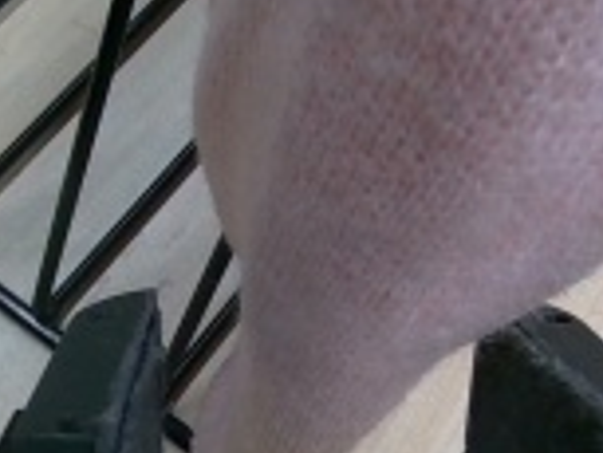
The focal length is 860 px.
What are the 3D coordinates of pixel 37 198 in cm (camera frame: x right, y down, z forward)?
(-6.2, -0.6, 19.9)

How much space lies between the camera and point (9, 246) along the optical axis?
0.193 meters

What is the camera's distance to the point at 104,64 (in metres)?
0.139

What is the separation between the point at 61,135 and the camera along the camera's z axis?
20.7 centimetres

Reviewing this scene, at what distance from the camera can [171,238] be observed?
0.199 metres

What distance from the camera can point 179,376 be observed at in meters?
0.183

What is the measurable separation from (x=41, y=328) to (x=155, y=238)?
0.111 ft

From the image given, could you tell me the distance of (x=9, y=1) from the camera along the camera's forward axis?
22.1 centimetres

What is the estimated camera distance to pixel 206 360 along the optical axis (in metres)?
0.187

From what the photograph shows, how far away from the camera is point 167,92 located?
214 mm

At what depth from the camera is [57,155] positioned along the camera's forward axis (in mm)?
204

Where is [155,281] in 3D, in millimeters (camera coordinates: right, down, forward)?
(-34, 13, 194)

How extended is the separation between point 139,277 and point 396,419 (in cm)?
6.6

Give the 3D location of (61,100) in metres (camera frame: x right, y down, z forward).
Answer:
(-0.058, -0.030, 0.207)
